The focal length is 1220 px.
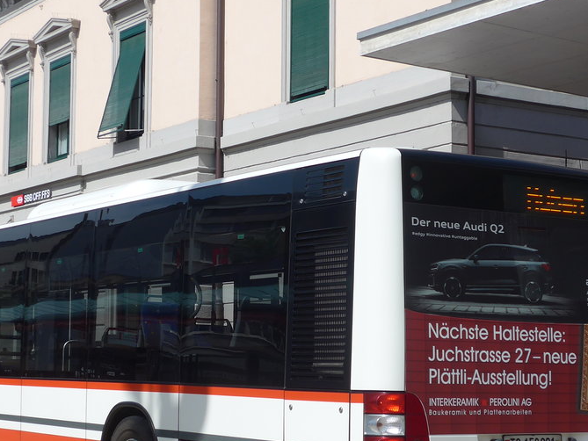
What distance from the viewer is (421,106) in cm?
1772

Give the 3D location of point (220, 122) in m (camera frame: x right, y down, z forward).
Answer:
(-1.34, -1.77, 22.13)

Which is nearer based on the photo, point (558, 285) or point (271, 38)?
point (558, 285)

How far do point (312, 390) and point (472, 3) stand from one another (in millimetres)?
7134

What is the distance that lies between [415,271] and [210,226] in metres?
2.09

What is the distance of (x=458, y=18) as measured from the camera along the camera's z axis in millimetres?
14218

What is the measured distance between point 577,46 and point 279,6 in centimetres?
700

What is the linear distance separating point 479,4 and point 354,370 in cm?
719

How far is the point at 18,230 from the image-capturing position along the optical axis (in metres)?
12.7

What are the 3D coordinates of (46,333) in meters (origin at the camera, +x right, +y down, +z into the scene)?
(-2.43, 1.11, 11.85)

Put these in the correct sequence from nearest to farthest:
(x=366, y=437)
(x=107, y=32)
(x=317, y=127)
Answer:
1. (x=366, y=437)
2. (x=317, y=127)
3. (x=107, y=32)

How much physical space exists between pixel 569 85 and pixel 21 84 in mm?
15164

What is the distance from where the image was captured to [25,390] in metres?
12.1

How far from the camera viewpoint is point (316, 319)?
8.24m

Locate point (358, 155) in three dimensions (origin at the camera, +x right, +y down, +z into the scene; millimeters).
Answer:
(432, -434, 8213)

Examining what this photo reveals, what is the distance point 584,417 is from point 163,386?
336 centimetres

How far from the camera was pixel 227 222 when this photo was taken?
30.5ft

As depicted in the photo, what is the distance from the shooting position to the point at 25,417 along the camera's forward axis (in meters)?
12.1

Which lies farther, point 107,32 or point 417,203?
point 107,32

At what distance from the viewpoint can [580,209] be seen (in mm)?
9014

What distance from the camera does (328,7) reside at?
64.4 ft

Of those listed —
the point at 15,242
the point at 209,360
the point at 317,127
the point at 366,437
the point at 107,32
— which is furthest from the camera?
the point at 107,32

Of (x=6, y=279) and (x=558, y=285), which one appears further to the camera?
(x=6, y=279)
